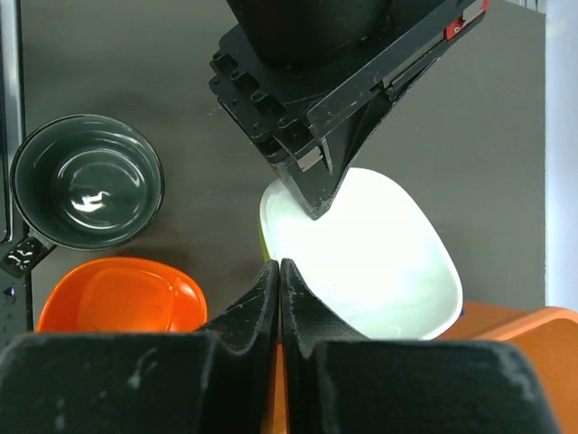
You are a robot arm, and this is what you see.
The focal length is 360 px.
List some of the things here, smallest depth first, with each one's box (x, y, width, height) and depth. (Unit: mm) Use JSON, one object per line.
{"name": "dark green pot", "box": [2, 115, 162, 159], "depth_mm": 296}
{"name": "orange bowl", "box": [36, 257, 172, 76], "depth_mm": 313}
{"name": "orange plastic bin", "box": [474, 307, 104, 126], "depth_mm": 363}

